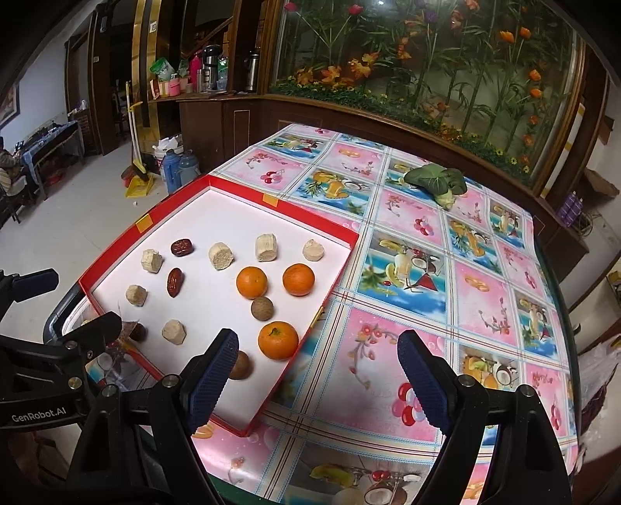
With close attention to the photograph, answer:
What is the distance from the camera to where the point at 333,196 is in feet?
1.314

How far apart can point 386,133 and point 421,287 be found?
1133 mm

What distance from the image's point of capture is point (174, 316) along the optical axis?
0.210 metres

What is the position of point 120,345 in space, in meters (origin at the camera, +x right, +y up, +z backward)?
(-0.202, -0.081, -0.175)

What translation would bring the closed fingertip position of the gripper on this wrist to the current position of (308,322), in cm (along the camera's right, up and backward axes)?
(-0.9, -1.9, -10.5)

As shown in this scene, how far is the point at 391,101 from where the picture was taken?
104.3 cm

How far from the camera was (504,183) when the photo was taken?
99.0 centimetres

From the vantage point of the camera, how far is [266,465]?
0.140 meters

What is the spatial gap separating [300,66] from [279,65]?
143mm

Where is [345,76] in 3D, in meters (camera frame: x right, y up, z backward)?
(0.157, 1.040, -0.994)

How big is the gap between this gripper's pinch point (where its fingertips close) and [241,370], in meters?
0.092

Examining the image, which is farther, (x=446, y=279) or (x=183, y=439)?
(x=446, y=279)

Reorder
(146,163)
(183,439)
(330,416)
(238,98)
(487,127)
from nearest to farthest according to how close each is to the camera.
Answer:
(183,439)
(330,416)
(487,127)
(238,98)
(146,163)

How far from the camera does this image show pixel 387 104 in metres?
1.059

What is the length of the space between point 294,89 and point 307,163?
105.0cm

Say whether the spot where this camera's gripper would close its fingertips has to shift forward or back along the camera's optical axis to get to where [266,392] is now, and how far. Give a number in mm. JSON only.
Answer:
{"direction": "forward", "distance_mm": 53}

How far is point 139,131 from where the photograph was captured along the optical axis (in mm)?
1435

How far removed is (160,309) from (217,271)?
0.257ft

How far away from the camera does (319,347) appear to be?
0.730ft

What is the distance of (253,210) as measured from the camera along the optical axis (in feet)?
1.095

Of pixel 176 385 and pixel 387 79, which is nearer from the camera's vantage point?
pixel 176 385

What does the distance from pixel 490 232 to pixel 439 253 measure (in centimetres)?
22.8

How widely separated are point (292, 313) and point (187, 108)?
65.65 inches

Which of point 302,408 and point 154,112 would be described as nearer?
point 302,408

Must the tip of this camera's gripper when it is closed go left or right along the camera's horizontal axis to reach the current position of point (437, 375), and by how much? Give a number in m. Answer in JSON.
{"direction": "right", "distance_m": 0.043}

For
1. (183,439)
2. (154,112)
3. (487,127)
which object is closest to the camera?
(183,439)

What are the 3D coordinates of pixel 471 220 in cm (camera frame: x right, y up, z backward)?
(35.2, 10.5, -45.2)
